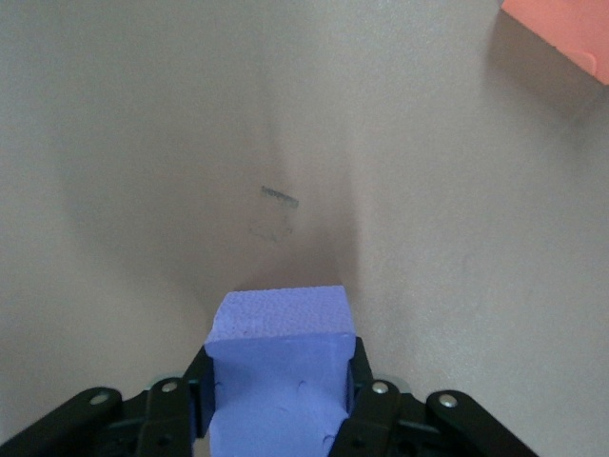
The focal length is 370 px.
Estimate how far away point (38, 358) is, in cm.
20.1
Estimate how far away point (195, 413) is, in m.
0.119
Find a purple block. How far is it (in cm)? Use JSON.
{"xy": [280, 345], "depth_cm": 13.4}
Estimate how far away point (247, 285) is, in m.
0.191
